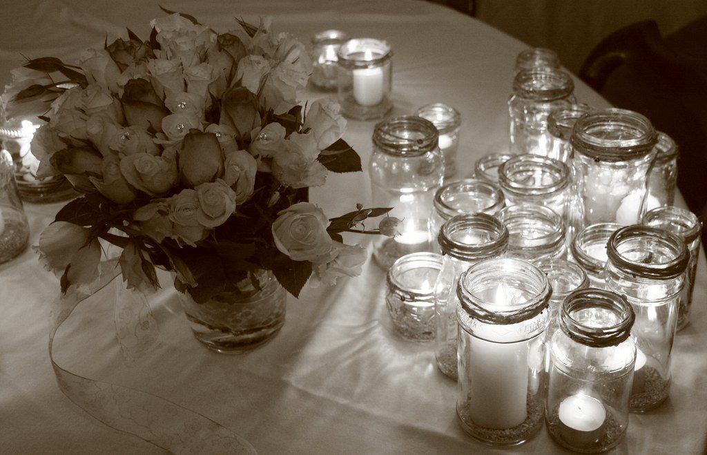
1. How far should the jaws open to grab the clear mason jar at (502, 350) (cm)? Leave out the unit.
7.3
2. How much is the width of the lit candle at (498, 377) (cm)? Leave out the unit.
4.8
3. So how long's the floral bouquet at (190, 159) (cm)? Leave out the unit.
34.1
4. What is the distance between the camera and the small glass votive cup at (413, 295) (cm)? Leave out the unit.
110.3
